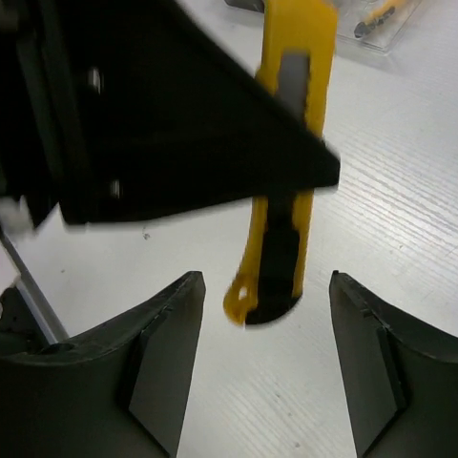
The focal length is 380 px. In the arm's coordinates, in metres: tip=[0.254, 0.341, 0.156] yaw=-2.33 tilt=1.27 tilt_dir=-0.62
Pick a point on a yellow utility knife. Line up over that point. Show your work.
Yellow utility knife: at (299, 45)
Spot straight below the gripper: (264, 280)
Gap right in the picture: about 0.035 m
Gap up in the picture: about 0.056 m
Picture right, in the arm's axes = (cos(yaw), sin(yaw)) = (cos(-2.33), sin(-2.33)) = (-0.688, -0.725)
Picture up, in the arm's axes = (-sin(yaw), cos(yaw)) = (0.725, -0.688)
Move = gap right * picture right + gap up * picture up = 0.035 * (-0.688, -0.725) + 0.056 * (0.725, -0.688) = (0.017, -0.064) m
New position = tip + move = (0.254, 0.341) + (0.017, -0.064) = (0.271, 0.277) m
Distance to move = sqrt(0.017^2 + (-0.064)^2) = 0.066 m
Lined up to begin with (within 0.02 m)? 0.066 >= 0.02, so no
